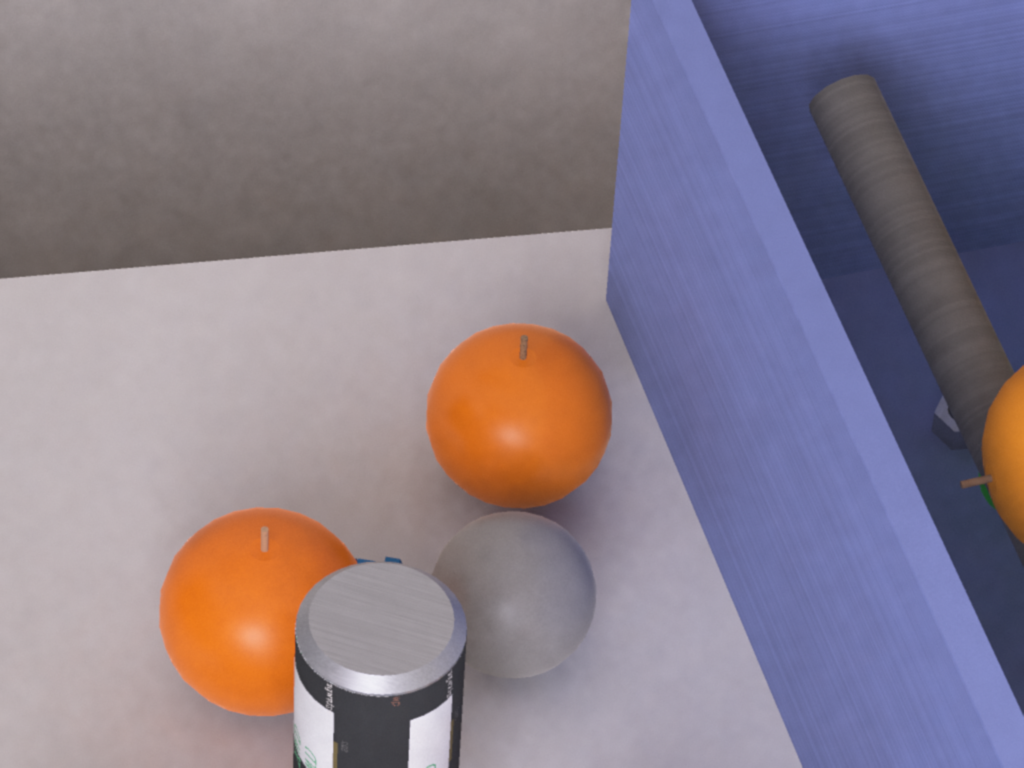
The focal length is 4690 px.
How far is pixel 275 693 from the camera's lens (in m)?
1.555

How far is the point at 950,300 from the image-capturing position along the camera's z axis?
1573mm

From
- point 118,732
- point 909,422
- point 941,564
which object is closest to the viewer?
point 941,564

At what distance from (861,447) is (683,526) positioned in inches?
8.16

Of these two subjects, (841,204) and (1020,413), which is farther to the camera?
(841,204)

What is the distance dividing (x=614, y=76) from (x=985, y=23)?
1.249ft

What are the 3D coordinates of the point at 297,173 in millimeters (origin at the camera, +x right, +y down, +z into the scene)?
(-93, -91, 2031)

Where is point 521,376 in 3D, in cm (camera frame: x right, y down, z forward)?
(0.3, -0.3, 161.8)

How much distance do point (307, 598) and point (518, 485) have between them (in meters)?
0.184

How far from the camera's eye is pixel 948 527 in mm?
1655

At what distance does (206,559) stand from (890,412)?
10.94 inches

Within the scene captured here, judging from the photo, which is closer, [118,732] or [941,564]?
[941,564]

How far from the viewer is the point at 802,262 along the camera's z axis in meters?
1.507

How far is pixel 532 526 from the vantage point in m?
1.578

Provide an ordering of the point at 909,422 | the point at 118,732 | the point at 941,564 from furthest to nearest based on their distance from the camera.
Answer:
the point at 909,422
the point at 118,732
the point at 941,564

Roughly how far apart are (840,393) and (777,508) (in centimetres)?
9.5

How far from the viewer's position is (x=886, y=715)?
4.850 ft

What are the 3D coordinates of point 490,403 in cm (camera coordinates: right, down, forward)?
(-0.7, 0.7, 161.5)

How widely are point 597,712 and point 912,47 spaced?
0.263 m

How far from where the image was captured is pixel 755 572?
1596 mm

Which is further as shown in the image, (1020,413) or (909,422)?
(909,422)

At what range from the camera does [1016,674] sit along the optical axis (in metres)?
1.612

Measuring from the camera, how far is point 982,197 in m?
1.727
